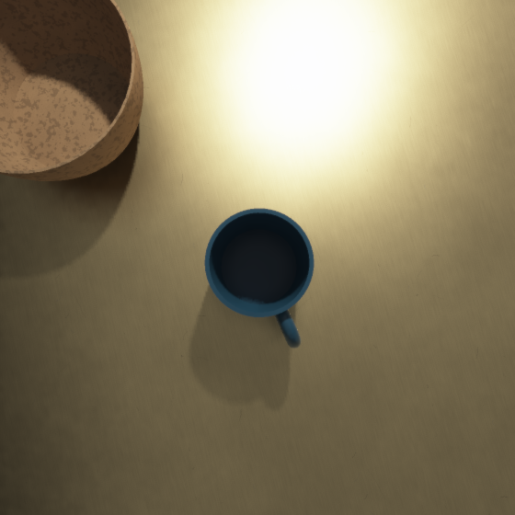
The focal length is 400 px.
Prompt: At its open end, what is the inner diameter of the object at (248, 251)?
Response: 6.5 cm

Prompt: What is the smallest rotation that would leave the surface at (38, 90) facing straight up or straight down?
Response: 0 degrees

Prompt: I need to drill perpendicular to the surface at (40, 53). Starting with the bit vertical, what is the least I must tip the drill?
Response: 62 degrees

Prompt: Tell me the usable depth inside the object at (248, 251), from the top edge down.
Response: 6.5 cm

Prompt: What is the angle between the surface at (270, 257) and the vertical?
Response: 90 degrees

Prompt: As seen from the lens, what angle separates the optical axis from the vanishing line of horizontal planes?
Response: 86 degrees

